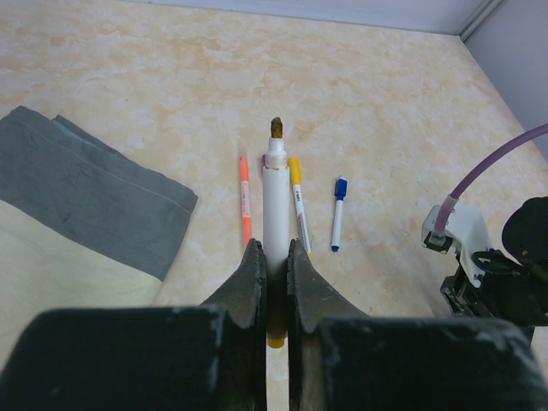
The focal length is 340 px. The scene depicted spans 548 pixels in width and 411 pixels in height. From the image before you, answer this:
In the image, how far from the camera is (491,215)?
547mm

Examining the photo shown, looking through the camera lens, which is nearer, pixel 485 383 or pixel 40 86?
pixel 485 383

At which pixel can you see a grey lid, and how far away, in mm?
(86, 189), 314 mm

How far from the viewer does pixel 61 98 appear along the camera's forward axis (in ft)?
1.261

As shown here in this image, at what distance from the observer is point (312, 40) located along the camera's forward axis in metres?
0.598

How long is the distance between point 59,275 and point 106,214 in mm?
65

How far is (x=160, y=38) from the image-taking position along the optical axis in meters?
0.478

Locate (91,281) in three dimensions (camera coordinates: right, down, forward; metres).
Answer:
(-0.165, 0.066, 0.292)

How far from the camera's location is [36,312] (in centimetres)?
26.6

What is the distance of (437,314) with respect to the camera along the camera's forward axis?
0.425 meters

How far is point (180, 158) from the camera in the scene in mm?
402

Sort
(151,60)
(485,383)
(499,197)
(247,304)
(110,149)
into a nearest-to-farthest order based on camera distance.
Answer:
(485,383) < (247,304) < (110,149) < (151,60) < (499,197)

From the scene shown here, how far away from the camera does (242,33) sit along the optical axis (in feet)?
1.782

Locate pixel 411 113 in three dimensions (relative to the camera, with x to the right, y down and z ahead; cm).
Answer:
(23.9, -16.6, 59.8)

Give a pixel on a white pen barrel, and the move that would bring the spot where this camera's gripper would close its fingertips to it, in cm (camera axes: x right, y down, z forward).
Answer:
(276, 201), offset (-0.2, -2.1, -3.6)

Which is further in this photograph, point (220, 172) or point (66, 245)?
point (220, 172)

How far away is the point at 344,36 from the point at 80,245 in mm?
583

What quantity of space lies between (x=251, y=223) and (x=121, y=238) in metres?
0.143

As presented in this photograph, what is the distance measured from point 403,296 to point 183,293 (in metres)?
0.269
